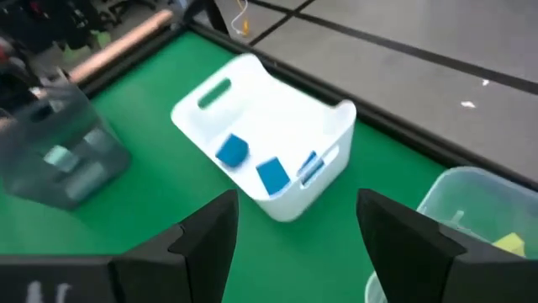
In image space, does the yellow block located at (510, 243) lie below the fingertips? Yes.
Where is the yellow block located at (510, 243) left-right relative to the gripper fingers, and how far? Something like 18.5 cm right.
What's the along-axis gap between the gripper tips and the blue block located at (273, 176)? Estimated 19.9 cm.
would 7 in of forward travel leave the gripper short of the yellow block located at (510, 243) No
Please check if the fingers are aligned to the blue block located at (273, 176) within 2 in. No
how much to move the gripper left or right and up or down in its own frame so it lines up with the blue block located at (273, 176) Move the gripper 0.7 cm left and 8.5 cm down.
